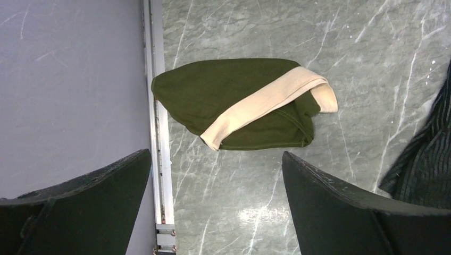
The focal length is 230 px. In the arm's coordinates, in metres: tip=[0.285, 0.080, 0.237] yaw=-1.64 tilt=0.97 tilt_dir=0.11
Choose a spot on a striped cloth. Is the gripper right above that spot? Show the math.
Striped cloth: at (415, 181)
Where the gripper would land: (254, 148)
Gap right in the image: about 0.214 m
Gap up in the image: about -0.040 m
Image right, in the arm's axes = (cos(yaw), sin(yaw)) = (cos(-1.64), sin(-1.64)) = (-0.069, -0.998)
Image up, in the arm's axes = (-sin(yaw), cos(yaw)) = (0.998, -0.069)
Move = gap right * image right + gap up * image up = 0.214 * (-0.069, -0.998) + (-0.040) * (0.998, -0.069) = (-0.055, -0.211) m
Goal = tip + move = (0.285, 0.080) + (-0.055, -0.211) = (0.230, -0.131) m
Length of the move = sqrt((-0.055)^2 + (-0.211)^2) = 0.218 m
Lined up (within 0.02 m)? 0.218 >= 0.02, so no
